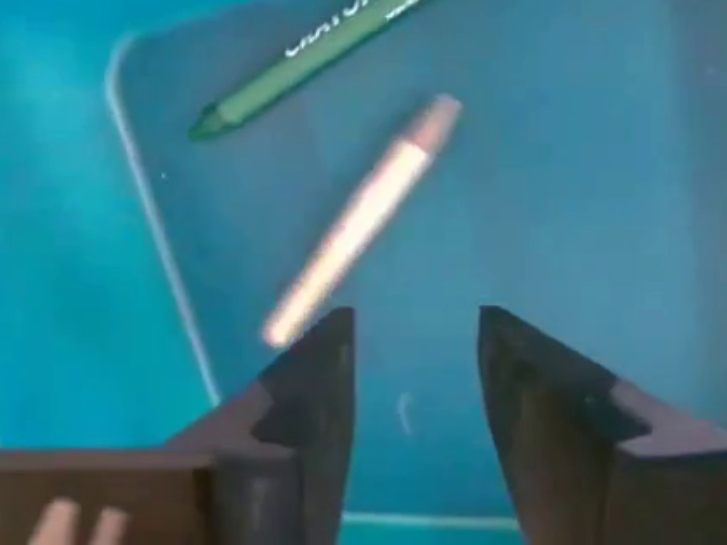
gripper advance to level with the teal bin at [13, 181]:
3.8 cm
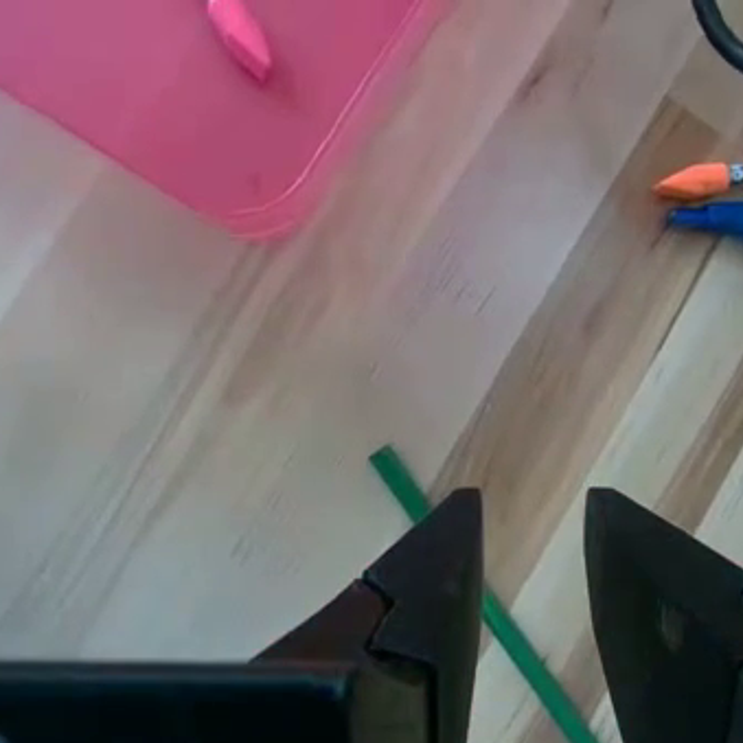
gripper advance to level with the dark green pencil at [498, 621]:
9.6 cm
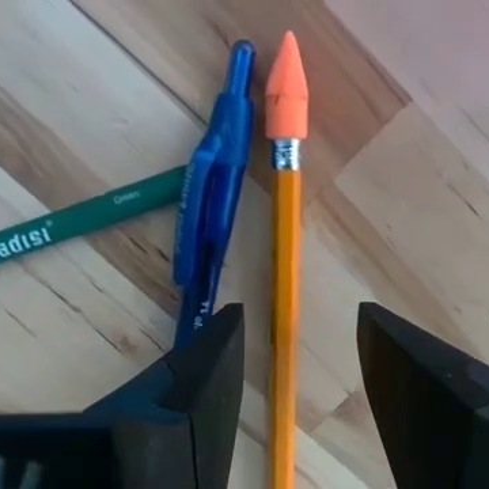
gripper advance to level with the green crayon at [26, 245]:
1.2 cm
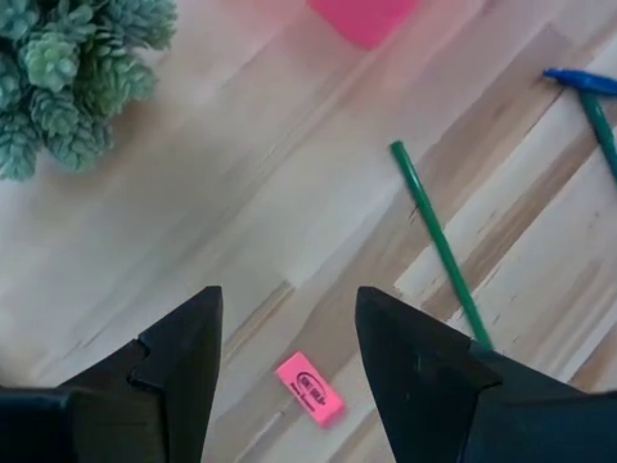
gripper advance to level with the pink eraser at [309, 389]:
12.1 cm
